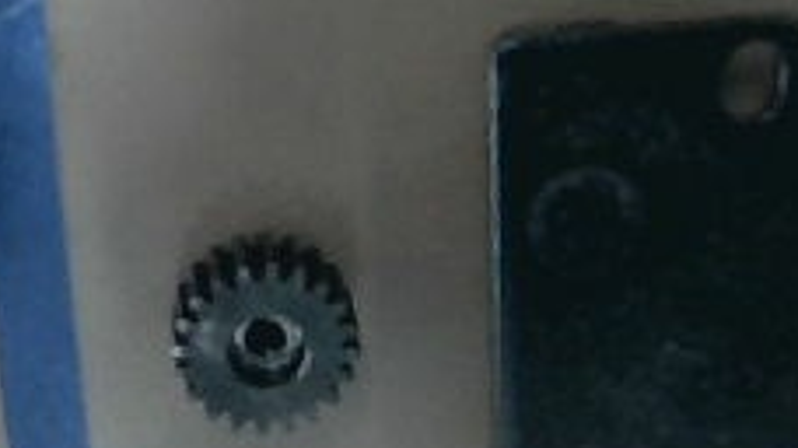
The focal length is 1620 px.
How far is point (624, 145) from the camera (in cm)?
18.0
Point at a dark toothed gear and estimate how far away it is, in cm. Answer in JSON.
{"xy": [260, 313], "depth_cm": 18.4}
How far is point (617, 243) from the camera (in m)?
0.184
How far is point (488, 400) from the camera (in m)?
0.201
